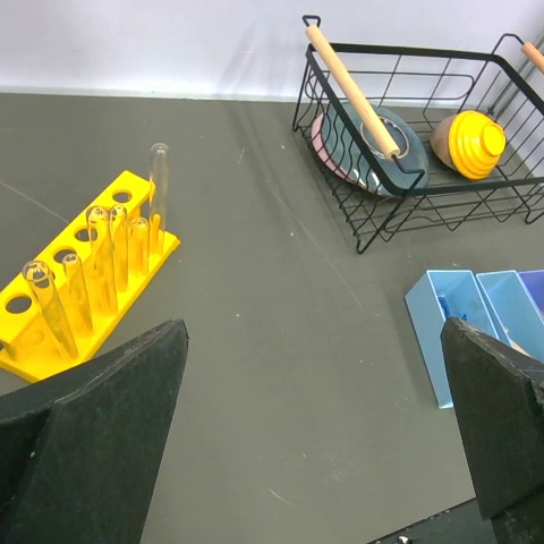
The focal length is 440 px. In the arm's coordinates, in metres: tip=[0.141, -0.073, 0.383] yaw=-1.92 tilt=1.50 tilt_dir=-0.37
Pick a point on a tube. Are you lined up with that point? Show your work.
Tube: pixel (37, 274)
Where the gripper would land, going straight down: (211, 501)
Error right in the image ≈ -0.175 m
Error up in the image ≈ 0.135 m
Image right, in the arm's axes = (cos(yaw), sin(yaw)) = (cos(-1.92), sin(-1.92)) = (-0.342, -0.940)
Image up, in the arm's axes = (-sin(yaw), cos(yaw)) = (0.940, -0.342)
Move = error right × image right + error up × image up = -0.175 × (-0.342, -0.940) + 0.135 × (0.940, -0.342) = (0.187, 0.118) m
New position = tip + move = (0.141, -0.073) + (0.187, 0.118) = (0.328, 0.045) m
Length of the move = √(0.187² + 0.118²) = 0.221 m
Lined up (within 0.02 m)? 0.221 ≥ 0.02, so no
